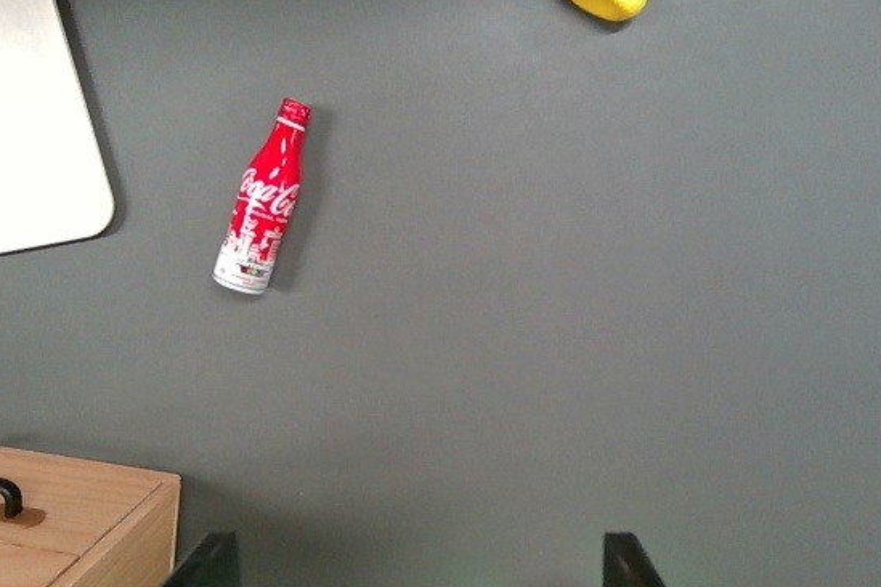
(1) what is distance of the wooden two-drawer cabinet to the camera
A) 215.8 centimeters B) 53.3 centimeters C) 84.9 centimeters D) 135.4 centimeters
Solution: B
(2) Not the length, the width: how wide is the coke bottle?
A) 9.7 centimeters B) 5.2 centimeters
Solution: B
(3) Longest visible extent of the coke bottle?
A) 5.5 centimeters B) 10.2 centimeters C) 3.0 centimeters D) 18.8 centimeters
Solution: D
